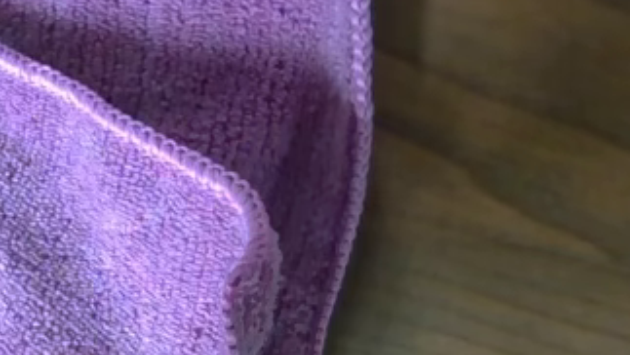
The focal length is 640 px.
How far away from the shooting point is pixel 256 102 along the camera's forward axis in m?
0.142

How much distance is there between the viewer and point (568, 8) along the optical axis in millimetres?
140

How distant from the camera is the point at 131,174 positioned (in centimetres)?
14.0

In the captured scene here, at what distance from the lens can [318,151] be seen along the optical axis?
14.3 cm

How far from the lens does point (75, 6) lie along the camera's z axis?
14.1 cm

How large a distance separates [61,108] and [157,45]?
0.027 metres

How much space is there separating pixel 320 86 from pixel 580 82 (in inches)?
2.08

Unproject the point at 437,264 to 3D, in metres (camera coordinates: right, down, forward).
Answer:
(0.027, 0.020, 0.147)

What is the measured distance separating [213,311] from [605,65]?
0.318 feet

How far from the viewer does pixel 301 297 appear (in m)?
0.144

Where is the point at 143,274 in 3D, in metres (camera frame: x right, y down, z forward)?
(-0.040, 0.022, 0.142)

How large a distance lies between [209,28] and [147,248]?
0.052 m

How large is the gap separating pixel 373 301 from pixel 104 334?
6.4 centimetres

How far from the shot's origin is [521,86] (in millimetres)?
142

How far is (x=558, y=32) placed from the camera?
14.1 centimetres

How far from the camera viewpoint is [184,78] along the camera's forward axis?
14.2cm

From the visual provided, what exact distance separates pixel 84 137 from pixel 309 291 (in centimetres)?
6.2

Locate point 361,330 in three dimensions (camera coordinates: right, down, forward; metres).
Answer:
(0.010, 0.036, 0.149)
